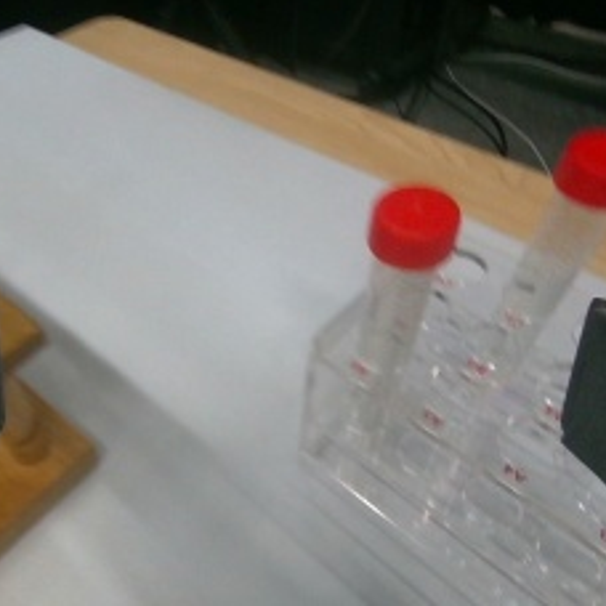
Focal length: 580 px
the cap seen at x=415, y=213 aperture needed - 2 centimetres
the cap seen at x=415, y=213 depth - 14 centimetres
